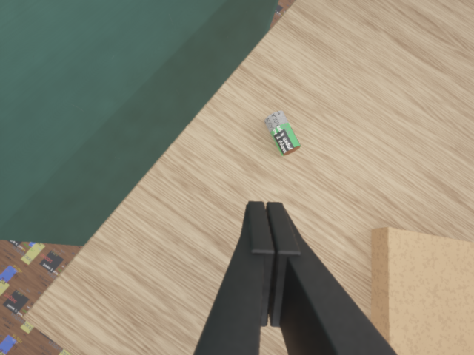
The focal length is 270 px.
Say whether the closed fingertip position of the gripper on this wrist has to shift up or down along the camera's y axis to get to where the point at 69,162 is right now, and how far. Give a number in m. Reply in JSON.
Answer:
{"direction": "up", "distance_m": 0.044}

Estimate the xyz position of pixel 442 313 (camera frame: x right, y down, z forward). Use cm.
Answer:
(21.7, 14.4, 28.6)

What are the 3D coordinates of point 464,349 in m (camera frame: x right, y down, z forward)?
(0.235, 0.178, 0.280)

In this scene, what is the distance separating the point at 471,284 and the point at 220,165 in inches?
12.29

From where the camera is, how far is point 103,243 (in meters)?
0.282

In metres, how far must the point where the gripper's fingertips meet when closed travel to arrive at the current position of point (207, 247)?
0.214

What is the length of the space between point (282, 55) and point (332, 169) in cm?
17.7

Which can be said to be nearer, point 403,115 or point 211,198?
point 211,198

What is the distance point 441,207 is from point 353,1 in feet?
1.123

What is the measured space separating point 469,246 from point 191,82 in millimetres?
623

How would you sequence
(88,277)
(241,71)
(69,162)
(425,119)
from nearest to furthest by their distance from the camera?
(88,277) → (241,71) → (425,119) → (69,162)

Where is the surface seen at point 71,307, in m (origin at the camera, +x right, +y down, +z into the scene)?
(-0.160, 0.126, 0.262)

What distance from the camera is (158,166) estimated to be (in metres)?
0.313

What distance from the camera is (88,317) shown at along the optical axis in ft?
0.861

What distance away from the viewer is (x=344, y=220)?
13.02 inches

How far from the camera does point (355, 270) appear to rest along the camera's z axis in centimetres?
31.6

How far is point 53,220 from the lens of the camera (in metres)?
0.514

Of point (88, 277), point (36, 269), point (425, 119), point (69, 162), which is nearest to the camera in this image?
point (88, 277)

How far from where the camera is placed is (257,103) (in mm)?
356

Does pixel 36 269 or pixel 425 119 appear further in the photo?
pixel 36 269

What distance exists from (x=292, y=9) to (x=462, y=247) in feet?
1.286

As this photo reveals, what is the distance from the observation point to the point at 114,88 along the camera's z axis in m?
0.429

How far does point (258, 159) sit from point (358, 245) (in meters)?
0.158

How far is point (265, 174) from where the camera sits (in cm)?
33.1

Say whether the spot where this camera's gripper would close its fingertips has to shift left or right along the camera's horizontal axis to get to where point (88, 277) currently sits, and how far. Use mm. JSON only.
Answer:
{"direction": "left", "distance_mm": 157}

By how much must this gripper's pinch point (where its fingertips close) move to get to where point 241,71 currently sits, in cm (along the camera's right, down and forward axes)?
(-0.3, -16.3, 27.1)

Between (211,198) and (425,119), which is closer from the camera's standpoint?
(211,198)
